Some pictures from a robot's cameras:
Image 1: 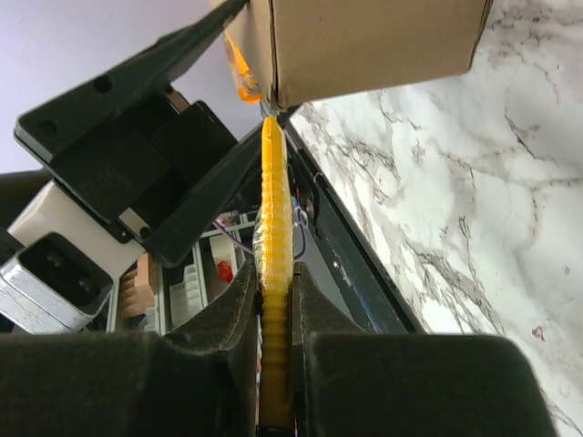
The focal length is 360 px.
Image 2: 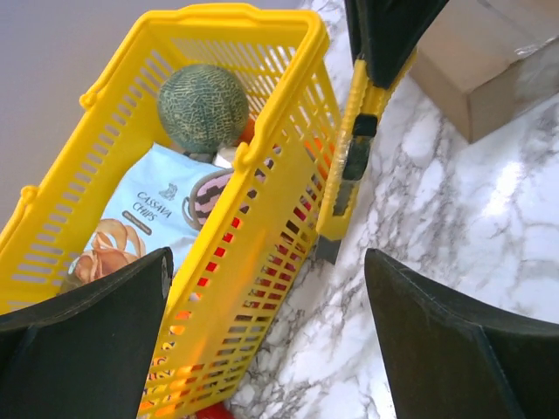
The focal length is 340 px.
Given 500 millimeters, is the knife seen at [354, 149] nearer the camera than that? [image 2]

Yes.

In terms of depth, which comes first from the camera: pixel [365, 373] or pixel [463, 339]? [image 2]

Pixel [463, 339] is the nearer one.

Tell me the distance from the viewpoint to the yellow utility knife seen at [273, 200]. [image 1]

I'd estimate 134 millimeters.

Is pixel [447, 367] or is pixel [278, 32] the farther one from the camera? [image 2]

My answer is pixel [278, 32].

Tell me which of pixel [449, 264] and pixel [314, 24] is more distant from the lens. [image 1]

Looks like pixel [449, 264].

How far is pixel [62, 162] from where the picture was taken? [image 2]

I'd estimate 450 millimeters.

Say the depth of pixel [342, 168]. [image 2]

204 millimeters.

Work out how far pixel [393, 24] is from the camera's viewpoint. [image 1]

Around 153 millimeters.

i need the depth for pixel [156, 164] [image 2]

Estimated at 497 millimeters.

